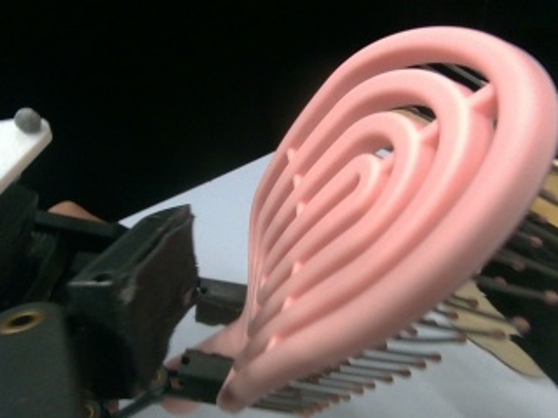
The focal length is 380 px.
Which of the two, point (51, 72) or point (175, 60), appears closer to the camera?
point (51, 72)

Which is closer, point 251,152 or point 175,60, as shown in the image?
point 175,60

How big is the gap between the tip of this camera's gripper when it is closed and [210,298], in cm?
7.6

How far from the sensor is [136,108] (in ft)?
3.496

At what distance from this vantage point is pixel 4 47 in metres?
0.860

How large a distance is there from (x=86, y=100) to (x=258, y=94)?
0.504 metres

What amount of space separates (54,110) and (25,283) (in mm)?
993

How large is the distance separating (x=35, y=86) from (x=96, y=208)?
0.360 m

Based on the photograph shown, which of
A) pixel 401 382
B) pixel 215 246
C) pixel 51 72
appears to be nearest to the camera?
pixel 401 382

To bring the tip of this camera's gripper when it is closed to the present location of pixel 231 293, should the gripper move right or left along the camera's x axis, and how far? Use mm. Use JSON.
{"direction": "left", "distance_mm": 36}

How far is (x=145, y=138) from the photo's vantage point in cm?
111.8

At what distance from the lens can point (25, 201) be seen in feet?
0.401

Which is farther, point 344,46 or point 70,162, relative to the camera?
point 344,46

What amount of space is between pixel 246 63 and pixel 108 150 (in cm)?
47.9

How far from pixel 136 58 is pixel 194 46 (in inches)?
6.27

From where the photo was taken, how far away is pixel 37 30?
0.872 m

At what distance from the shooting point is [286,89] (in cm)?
128.6

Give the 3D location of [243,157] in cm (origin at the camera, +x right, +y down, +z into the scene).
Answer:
(-12.2, -17.9, 132.7)

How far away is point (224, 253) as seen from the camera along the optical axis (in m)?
0.388

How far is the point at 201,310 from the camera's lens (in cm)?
16.8

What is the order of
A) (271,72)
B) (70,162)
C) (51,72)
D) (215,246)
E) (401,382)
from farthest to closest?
(271,72) → (70,162) → (51,72) → (215,246) → (401,382)

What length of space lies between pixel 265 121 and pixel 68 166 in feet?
2.007

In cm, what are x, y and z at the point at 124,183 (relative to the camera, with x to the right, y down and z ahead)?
(-45.6, -7.5, 114.6)

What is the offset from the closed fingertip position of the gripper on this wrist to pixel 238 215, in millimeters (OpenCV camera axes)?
(-61, -2, 324)

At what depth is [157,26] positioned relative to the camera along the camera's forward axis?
0.993 metres

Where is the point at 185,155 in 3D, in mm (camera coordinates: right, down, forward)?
(-291, -168, 1208)

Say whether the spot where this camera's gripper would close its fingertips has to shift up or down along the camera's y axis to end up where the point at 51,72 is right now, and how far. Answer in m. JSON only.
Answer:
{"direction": "up", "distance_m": 0.335}
